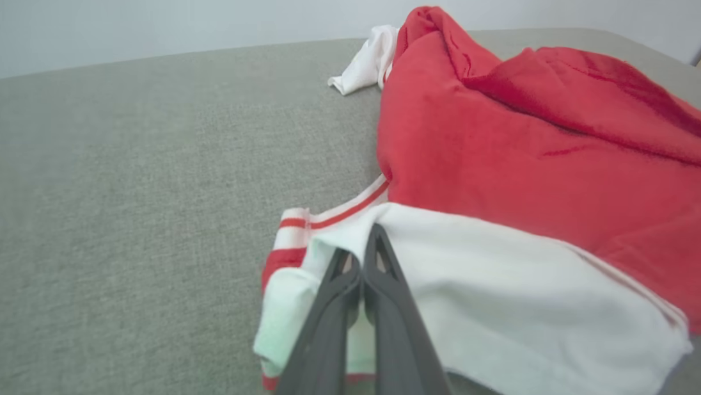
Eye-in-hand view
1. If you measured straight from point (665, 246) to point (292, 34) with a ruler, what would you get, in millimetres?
537 mm.
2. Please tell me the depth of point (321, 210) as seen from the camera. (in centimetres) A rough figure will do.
17 cm.
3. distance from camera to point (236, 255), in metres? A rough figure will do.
0.15 m.
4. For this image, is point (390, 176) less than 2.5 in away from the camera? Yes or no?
No.
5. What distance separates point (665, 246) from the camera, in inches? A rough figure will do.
6 in.
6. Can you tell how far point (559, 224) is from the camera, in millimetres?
162 mm.
